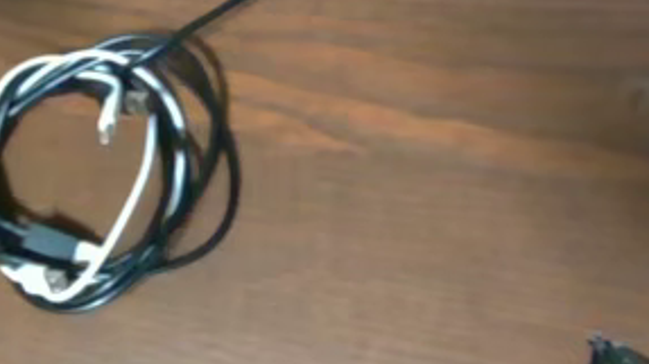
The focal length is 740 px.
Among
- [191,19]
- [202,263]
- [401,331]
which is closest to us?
[401,331]

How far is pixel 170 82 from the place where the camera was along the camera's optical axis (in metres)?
0.361

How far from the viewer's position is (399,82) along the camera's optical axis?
342mm

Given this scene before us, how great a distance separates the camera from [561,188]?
31.9 centimetres

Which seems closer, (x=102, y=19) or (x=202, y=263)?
(x=202, y=263)

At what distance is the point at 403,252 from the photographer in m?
0.323

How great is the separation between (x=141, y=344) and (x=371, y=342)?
0.104 metres

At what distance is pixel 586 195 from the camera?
1.039 feet

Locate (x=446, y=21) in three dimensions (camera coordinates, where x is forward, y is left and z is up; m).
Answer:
(0.345, -0.053, 0.073)

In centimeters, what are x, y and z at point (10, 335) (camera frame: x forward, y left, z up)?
(34.1, 15.4, -7.6)

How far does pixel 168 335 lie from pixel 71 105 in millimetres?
132

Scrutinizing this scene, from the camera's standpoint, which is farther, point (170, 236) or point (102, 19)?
point (102, 19)

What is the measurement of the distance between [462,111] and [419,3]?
0.057 m

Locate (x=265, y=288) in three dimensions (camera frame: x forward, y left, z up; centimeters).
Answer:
(32.7, 2.7, -4.7)

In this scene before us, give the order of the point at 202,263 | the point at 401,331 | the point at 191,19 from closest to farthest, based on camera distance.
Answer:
the point at 401,331
the point at 202,263
the point at 191,19

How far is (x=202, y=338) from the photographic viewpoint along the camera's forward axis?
326 millimetres

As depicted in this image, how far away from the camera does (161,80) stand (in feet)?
1.160

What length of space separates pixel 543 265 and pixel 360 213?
0.076m

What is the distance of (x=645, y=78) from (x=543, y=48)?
4.1 cm

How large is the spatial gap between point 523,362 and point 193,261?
0.473 ft

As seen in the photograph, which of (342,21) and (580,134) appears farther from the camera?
(342,21)

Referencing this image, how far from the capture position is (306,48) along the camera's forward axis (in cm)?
35.4

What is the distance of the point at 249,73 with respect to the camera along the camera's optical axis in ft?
1.166
